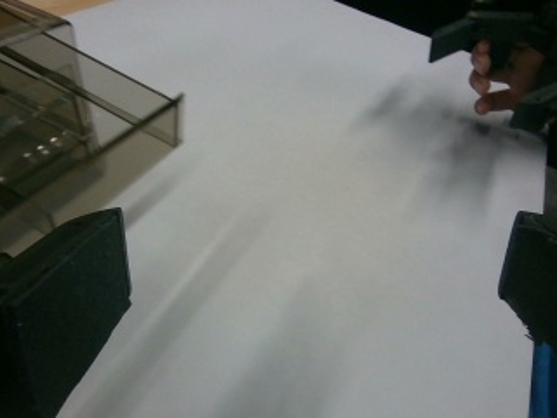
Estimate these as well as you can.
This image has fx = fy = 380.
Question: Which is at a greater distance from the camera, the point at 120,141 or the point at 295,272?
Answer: point at 295,272

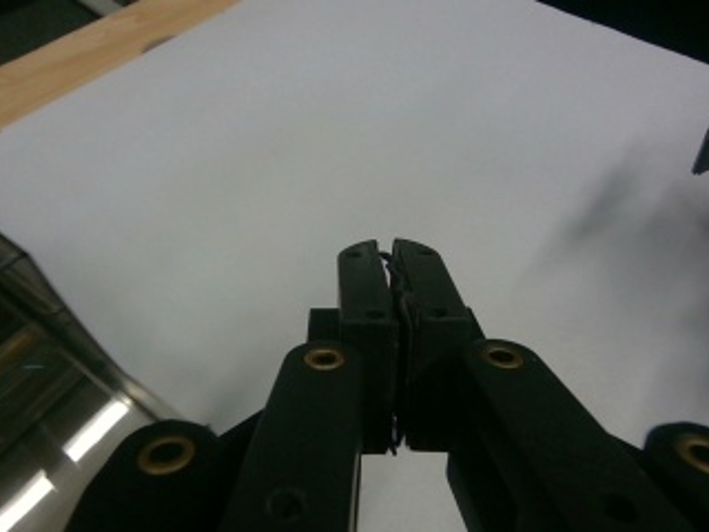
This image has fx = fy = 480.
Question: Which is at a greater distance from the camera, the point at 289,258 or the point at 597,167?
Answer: point at 597,167

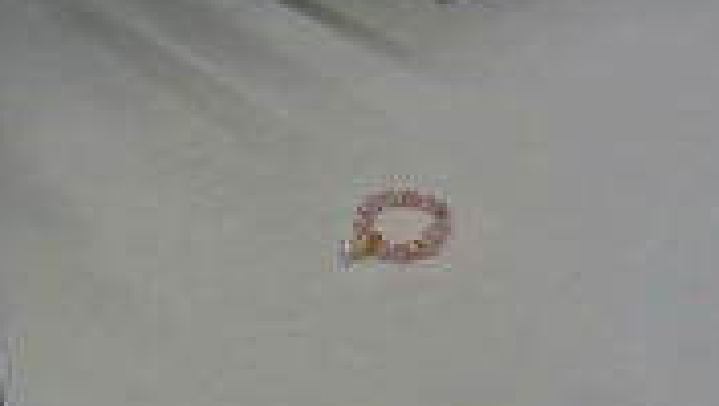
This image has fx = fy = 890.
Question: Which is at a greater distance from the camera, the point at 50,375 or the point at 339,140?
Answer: point at 339,140

